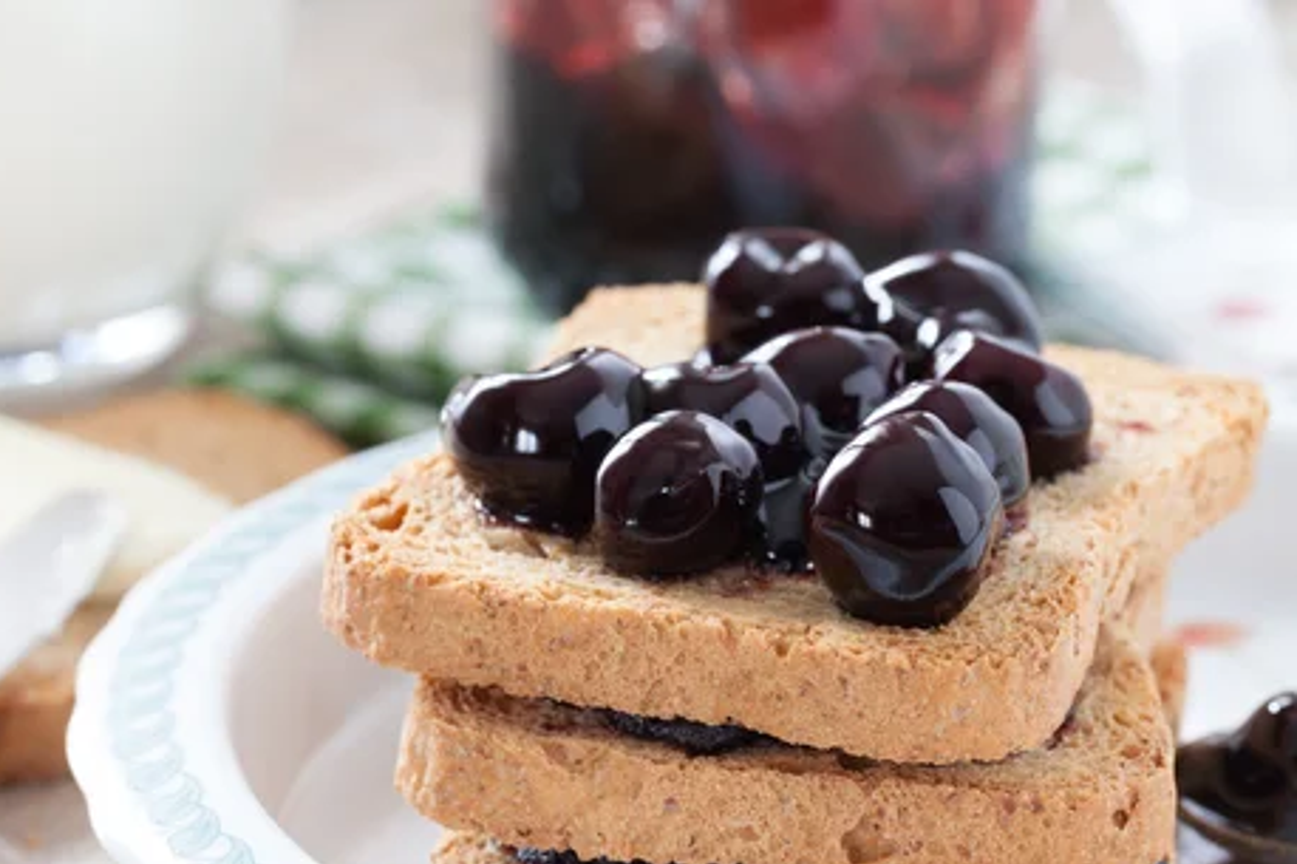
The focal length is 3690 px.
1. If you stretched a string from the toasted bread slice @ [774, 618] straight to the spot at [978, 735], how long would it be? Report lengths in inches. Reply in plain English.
Just about 0.9 inches.
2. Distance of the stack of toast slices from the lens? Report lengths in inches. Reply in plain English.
Somewhere near 14.7 inches.
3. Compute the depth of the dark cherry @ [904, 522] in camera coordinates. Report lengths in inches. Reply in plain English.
That's 14.3 inches.
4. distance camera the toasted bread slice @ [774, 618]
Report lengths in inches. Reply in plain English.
The depth is 14.7 inches.
